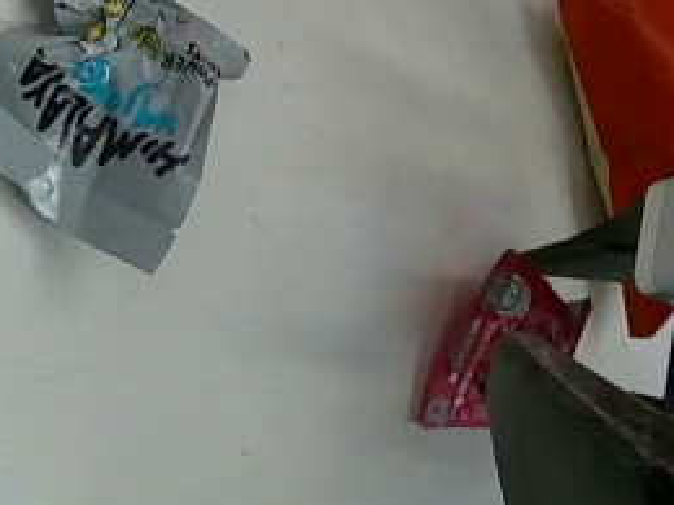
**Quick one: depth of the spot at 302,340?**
40.5 centimeters

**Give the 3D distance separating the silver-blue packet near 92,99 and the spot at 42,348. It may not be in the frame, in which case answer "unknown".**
8.0 centimeters

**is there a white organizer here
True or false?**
false

